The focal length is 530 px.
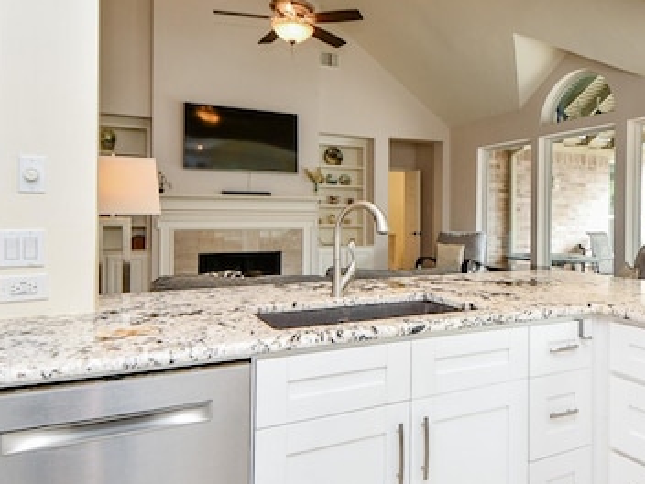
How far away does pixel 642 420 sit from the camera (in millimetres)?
1679

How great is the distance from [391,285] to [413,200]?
19.9ft

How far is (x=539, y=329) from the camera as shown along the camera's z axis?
5.64 ft

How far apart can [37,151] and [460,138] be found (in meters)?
6.45

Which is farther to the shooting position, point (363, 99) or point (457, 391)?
point (363, 99)

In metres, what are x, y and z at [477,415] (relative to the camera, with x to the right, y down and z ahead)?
(0.49, 0.54, 1.64)

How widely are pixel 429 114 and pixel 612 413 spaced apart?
625 cm

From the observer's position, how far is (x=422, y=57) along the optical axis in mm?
6551

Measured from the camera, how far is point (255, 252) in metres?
6.59

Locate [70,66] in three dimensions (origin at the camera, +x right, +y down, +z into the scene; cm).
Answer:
(-74, -53, 172)

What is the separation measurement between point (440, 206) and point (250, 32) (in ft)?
11.4

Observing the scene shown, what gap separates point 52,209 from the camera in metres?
1.74

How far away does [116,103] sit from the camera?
6.31 metres

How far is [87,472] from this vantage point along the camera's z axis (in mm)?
1290

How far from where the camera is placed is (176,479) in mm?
1350

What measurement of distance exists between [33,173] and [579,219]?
5.70 metres

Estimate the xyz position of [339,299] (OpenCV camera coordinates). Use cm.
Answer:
(8, 21, 202)

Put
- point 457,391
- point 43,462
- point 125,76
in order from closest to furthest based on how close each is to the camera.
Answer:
1. point 43,462
2. point 457,391
3. point 125,76

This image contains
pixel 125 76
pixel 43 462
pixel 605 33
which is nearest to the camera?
pixel 43 462

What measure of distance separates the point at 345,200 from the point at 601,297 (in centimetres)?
567

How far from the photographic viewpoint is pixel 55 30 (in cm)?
171

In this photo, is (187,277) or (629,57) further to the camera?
(629,57)

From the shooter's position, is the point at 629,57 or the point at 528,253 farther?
the point at 528,253
